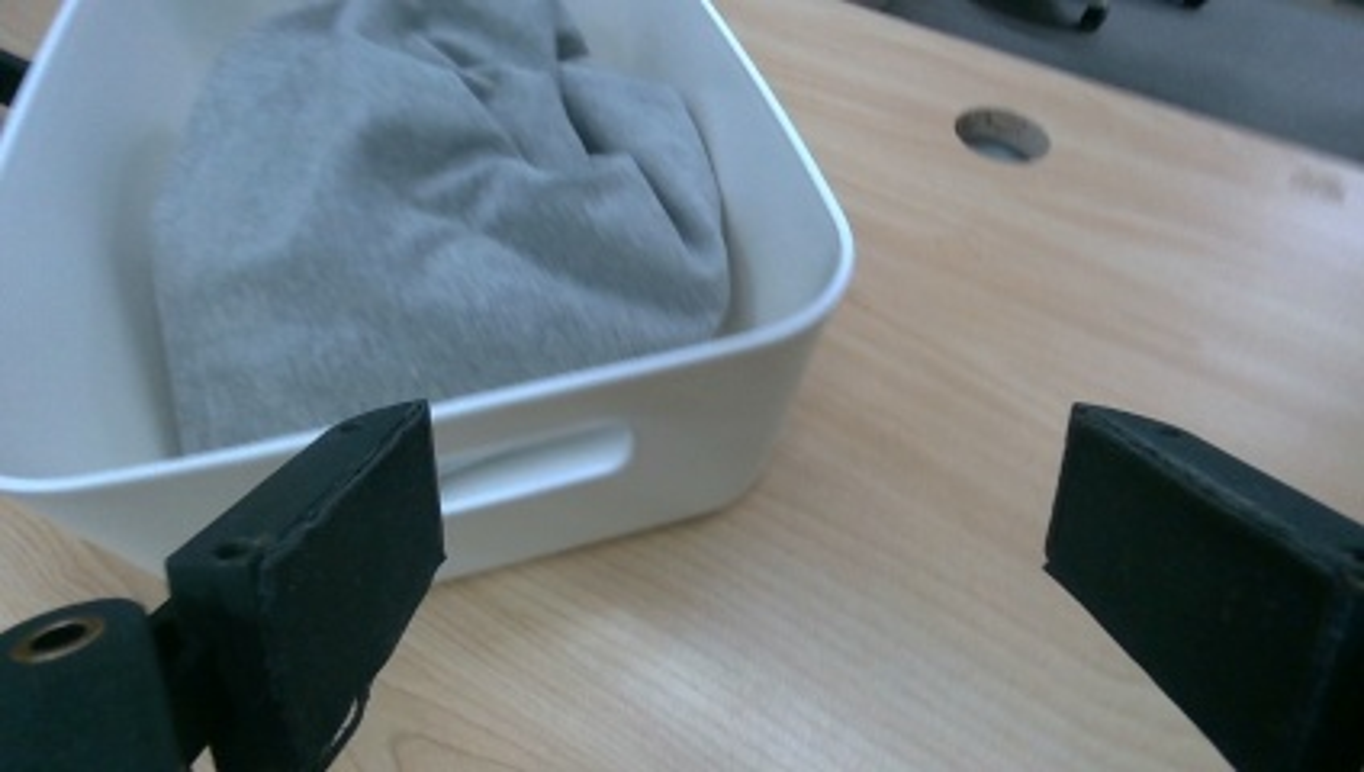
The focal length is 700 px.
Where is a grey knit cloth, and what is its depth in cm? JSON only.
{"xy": [439, 217], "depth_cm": 21.5}
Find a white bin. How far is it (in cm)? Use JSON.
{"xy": [612, 448], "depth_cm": 18.3}
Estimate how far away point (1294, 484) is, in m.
0.245
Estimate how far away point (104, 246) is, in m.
0.212
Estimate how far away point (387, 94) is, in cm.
21.2
